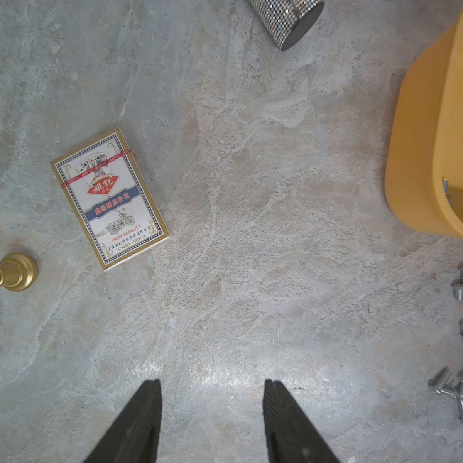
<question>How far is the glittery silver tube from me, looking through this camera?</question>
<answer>approximately 18.2 centimeters</answer>
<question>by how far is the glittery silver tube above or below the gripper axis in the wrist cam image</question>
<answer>13.7 centimeters up</answer>
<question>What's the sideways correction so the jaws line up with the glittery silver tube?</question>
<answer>5.0 centimeters to the right</answer>
